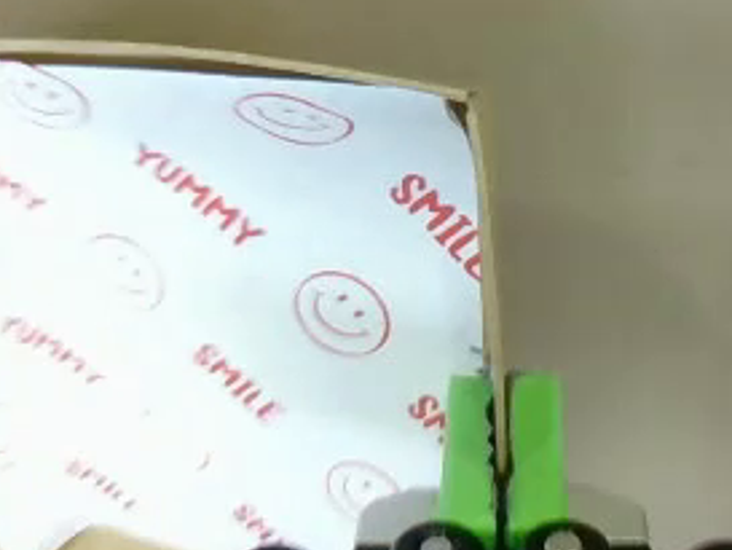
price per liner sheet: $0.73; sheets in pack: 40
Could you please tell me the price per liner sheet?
The price per liner sheet is $0.73.
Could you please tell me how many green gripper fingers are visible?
Two green fingers.
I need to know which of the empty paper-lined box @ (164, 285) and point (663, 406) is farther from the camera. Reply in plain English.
In this photo, of the empty paper-lined box @ (164, 285) and point (663, 406), the more distant one is point (663, 406).
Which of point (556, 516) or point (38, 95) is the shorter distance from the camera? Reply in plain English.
Between point (556, 516) and point (38, 95), the one more in the foreground is point (556, 516).
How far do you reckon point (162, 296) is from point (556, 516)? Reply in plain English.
The distance from point (162, 296) to point (556, 516) is 87 mm.
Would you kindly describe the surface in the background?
It is a plain, smooth-looking surface in a dull greyish-beige colour.
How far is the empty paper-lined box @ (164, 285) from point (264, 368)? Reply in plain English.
The direct distance between the empty paper-lined box @ (164, 285) and point (264, 368) works out to 23 mm.
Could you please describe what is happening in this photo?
A gripper with bright green fingers is closed around the thin edge of what looks like a box or tray. The inside is lined with white paper printed with red words and smiley faces. The background is a plain, greyish-beige surface.
